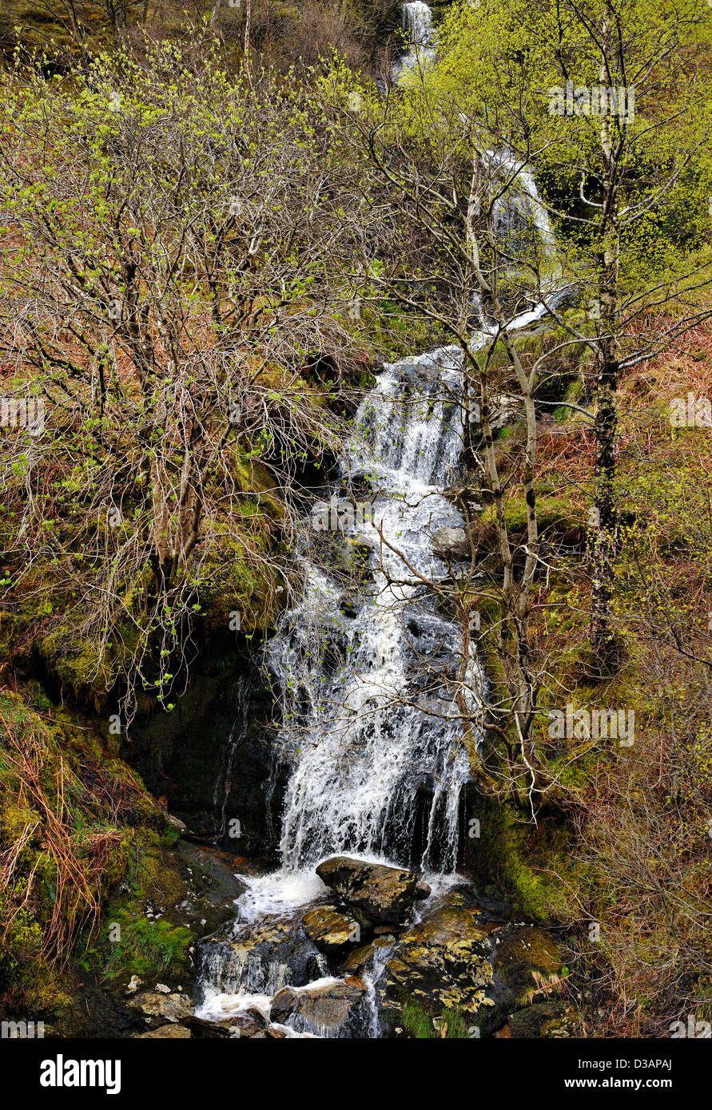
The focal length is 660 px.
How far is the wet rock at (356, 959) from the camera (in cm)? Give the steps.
Opposite edges: (340, 974), (373, 944)
Real span ≈ 42.9 cm
Apparent span = √((373 − 340)² + (974 − 944)²) = 45 px
Distance from the camera = focal length × real span / apparent span = 660 × 42.9 / 45 = 629.2 cm
